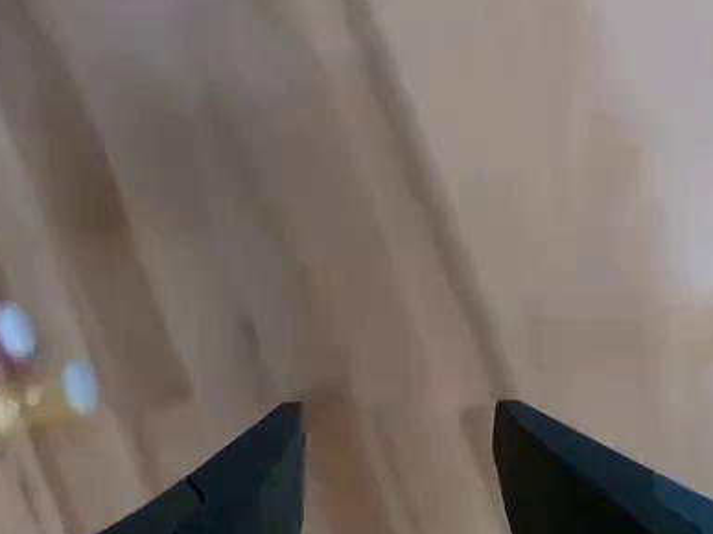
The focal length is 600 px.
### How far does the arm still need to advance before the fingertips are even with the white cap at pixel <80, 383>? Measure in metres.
Approx. 0.189 m

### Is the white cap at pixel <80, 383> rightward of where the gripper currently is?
No

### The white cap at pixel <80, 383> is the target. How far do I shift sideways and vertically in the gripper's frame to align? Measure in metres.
Left by 0.156 m, down by 0.086 m

